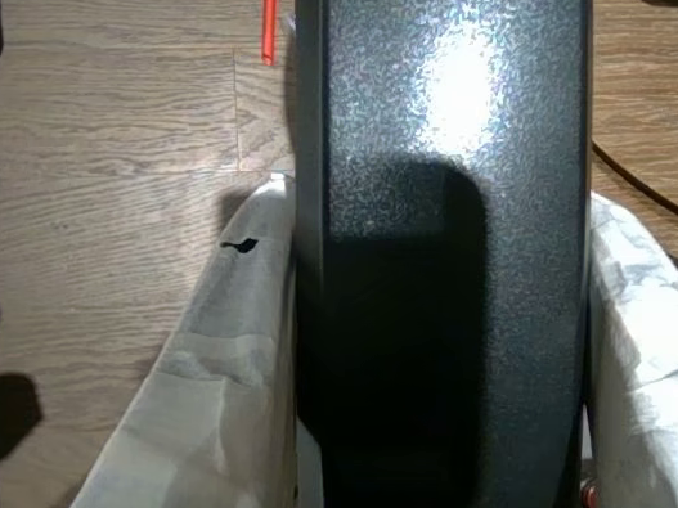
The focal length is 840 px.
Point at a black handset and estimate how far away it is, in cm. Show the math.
Pixel: (438, 35)
Edge pixels: (296, 226), (586, 226)
Size in pixels = 586 - 296 = 290 px
Real size: about 3.1 cm
Depth = focal length * real size / size in pixels = 840 * 3.1 / 290 = 9.0 cm
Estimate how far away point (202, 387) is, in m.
0.071
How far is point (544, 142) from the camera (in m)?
0.088
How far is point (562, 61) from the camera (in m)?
0.088
